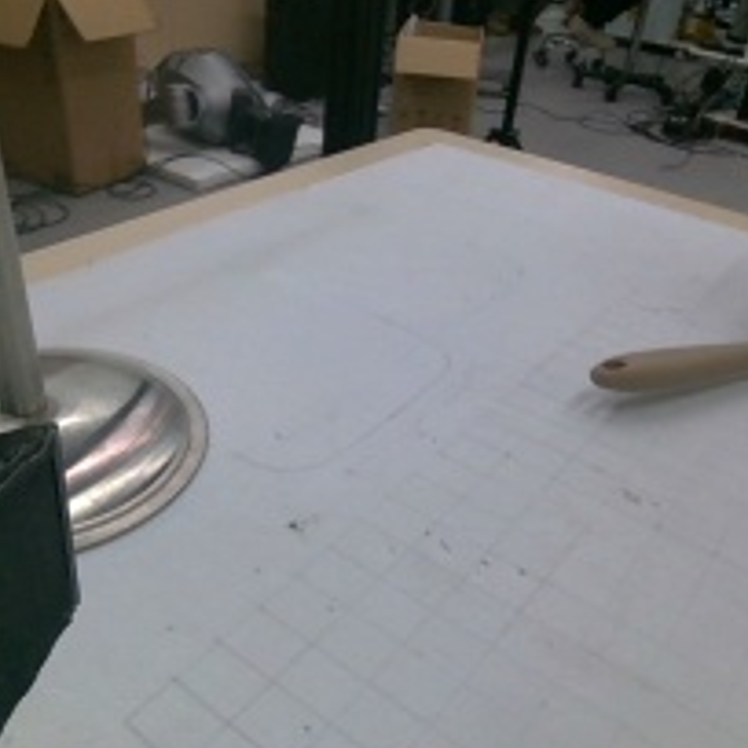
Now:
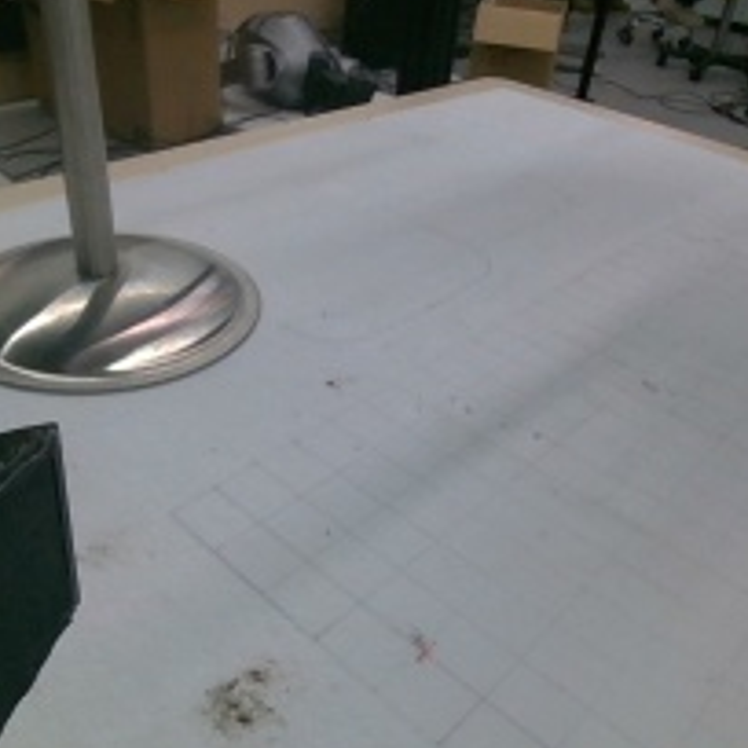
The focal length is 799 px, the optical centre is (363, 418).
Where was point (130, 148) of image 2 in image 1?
[51, 195]
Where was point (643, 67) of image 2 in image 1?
[560, 89]
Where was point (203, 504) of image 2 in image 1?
[162, 704]
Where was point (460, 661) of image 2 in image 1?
out of view
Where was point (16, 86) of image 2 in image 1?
out of view
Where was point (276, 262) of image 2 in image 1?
[221, 372]
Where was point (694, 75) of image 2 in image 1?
[610, 95]
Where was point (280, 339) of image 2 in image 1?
[232, 471]
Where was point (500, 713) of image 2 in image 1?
out of view
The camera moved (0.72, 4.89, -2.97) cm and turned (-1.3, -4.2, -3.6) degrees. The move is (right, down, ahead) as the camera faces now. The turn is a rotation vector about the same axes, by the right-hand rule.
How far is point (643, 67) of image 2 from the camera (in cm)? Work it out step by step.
Match in image 1: (560, 89)
Lens distortion: small
Corrected for the turn = (560, 89) rotated by (1.3, 4.2, 3.6) degrees = (647, 75)
Disparity in y = 75 - 67 = 8 px, too small to triangulate
Depth by eye ≈ 352.9 cm
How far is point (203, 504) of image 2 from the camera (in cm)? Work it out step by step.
Match in image 1: (162, 704)
Lens distortion: small
Corrected for the turn = (162, 704) rotated by (1.3, 4.2, 3.6) degrees = (208, 668)
Disparity in y = 668 - 504 = 164 px
Pixels from centre = 668 - 418 = 250 px
Depth = (focal length * move down - pixels from centre * move ahead) / disparity = (799 * 4.89 - 250 * (-2.97)) / 164 = (3907.11 - (-742.5)) / 164 = 4649.61 / 164 = 28.4 cm
